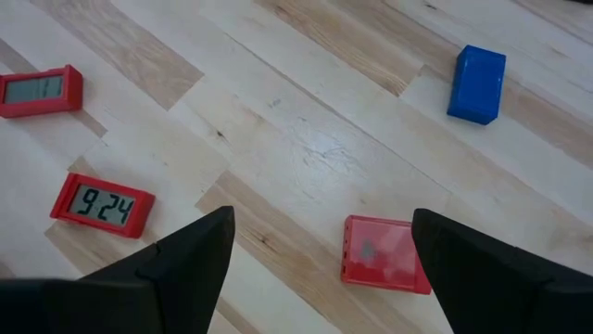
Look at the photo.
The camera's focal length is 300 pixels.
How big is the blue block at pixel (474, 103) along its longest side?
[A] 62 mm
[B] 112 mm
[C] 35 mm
[A]
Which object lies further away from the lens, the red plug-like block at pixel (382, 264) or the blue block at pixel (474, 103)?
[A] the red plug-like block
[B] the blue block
[B]
